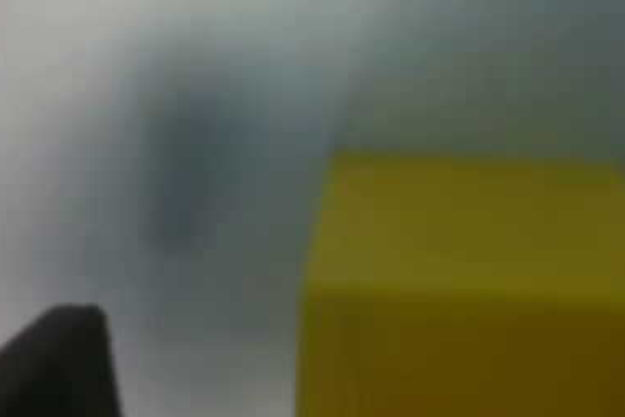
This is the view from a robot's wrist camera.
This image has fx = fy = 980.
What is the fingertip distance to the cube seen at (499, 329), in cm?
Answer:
2.8cm.
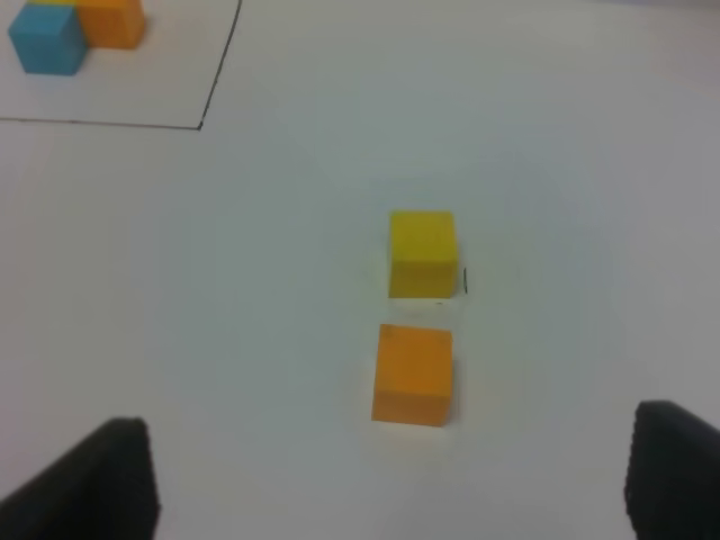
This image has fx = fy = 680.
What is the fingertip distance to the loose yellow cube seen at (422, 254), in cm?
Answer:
28.9cm.
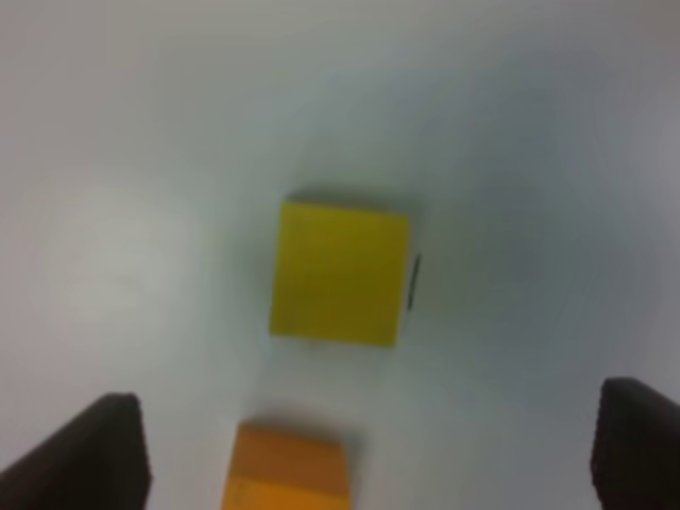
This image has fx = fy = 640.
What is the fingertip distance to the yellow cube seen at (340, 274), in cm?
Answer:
7.7cm.
